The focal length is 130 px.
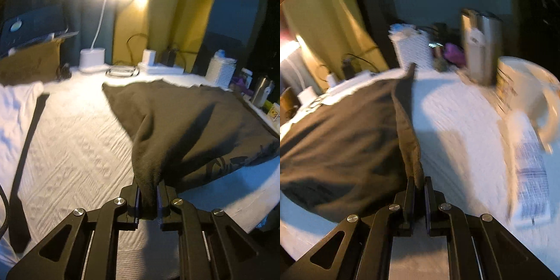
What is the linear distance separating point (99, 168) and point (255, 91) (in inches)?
26.43

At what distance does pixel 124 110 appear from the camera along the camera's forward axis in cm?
23.1

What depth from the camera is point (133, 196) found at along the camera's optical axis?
0.084 m

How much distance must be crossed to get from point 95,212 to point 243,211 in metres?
0.192

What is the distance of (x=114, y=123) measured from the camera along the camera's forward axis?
0.216m

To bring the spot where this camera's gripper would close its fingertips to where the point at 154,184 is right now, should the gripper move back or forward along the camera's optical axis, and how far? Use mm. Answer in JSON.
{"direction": "back", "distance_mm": 25}

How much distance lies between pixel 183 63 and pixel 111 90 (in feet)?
1.299

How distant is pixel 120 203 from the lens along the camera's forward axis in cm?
7.6

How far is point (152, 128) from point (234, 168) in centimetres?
13.4

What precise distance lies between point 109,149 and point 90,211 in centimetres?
11.1

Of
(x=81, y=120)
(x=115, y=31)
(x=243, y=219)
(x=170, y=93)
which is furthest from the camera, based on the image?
(x=115, y=31)

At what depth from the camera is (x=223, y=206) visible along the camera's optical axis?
13.2 centimetres

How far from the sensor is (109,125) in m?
0.211

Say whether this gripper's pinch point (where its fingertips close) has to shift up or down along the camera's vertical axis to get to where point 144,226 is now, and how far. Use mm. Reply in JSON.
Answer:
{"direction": "down", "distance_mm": 52}

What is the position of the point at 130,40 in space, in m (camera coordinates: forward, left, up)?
(0.380, 0.039, 0.360)

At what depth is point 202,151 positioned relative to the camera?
0.159 metres

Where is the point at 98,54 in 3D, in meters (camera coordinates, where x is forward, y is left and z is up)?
(0.374, 0.149, 0.297)

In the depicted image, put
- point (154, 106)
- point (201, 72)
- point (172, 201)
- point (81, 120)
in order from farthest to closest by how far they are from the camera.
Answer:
point (201, 72)
point (154, 106)
point (81, 120)
point (172, 201)

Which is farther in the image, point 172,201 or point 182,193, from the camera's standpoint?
point 182,193

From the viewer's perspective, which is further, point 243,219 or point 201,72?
point 201,72

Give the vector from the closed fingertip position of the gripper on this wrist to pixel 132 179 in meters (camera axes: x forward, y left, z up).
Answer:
(0.021, 0.017, -0.011)

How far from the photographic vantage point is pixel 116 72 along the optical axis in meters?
0.392

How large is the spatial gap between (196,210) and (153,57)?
1.592 ft

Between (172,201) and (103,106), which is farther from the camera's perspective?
(103,106)

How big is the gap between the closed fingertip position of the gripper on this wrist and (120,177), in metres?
0.039

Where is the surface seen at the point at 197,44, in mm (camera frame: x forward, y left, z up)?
(400, -229, 395)

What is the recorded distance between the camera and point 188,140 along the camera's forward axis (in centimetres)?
17.0
